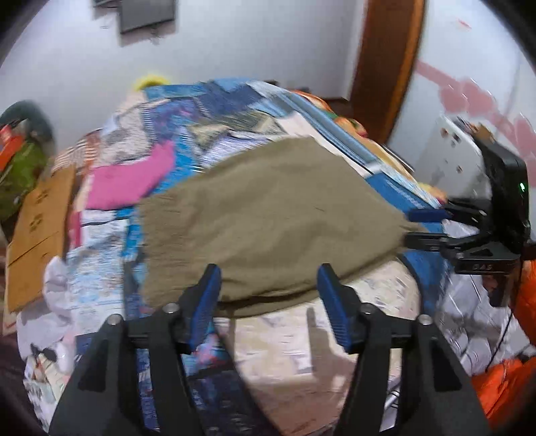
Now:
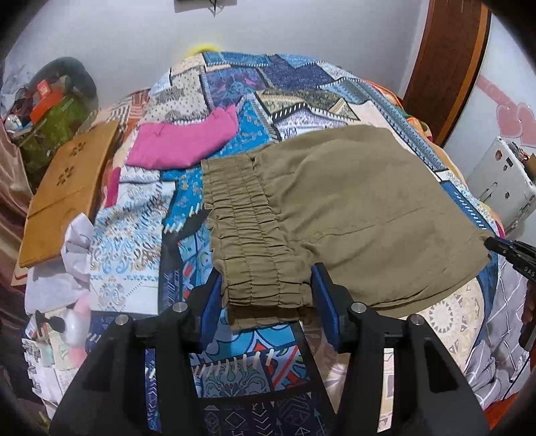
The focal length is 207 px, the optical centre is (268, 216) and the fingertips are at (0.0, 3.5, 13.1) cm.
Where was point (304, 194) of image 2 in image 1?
[215, 218]
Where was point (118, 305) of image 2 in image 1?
[95, 327]
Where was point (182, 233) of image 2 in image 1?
[137, 261]
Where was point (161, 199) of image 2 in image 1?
[117, 235]
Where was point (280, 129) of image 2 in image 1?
[205, 158]
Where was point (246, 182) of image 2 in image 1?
[164, 215]
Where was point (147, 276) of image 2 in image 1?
[114, 300]
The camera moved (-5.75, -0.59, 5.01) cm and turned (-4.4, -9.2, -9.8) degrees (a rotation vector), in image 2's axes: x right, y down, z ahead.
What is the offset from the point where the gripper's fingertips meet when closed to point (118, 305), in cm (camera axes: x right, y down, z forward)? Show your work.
Match in image 1: (95, 327)
Lens distortion: too large to triangulate
Depth ≈ 18.4 cm
Right of the camera ≈ -18.2 cm
Down from the camera ≈ 10.8 cm
From the fingertips = (right, down, depth) - fingertips = (-18.2, 10.8, 18.4) - (0.0, 3.5, 13.1) = (-18.2, 7.3, 5.3) cm
Between the fingers? no
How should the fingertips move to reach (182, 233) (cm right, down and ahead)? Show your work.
Match in image 1: (137, 261)
Lens distortion: too large to triangulate
Depth ≈ 26.2 cm
Right of the camera ≈ -11.7 cm
Down from the camera ≈ 2.3 cm
From the fingertips = (right, down, depth) - fingertips = (-11.7, 2.3, 26.2) - (0.0, 3.5, 13.1) = (-11.7, -1.2, 13.1) cm
Between the fingers? no
